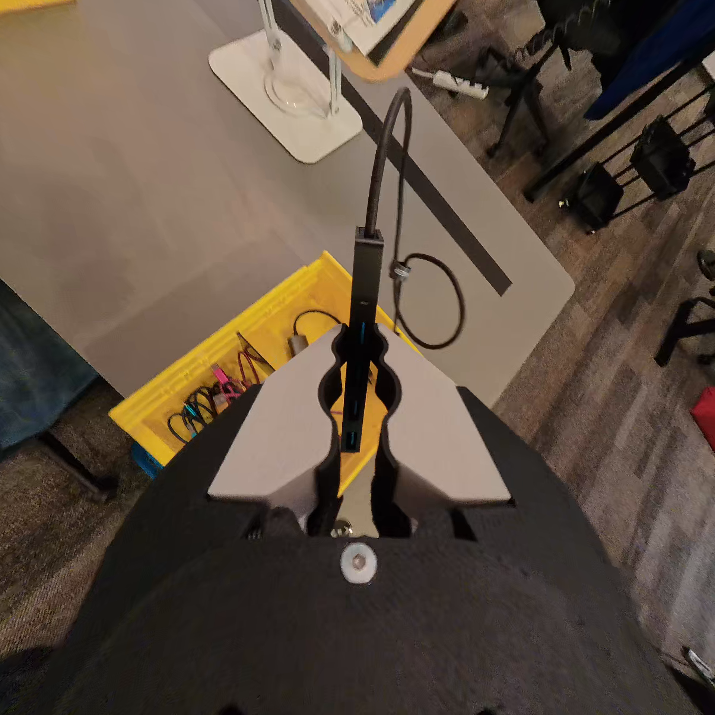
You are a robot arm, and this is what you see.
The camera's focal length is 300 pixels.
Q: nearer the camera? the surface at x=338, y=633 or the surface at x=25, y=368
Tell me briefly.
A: The surface at x=338, y=633 is the nearer one.
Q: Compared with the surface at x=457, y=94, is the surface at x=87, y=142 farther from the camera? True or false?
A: false
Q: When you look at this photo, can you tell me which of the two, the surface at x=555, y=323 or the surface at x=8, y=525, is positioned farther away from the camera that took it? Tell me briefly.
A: The surface at x=555, y=323, by depth.
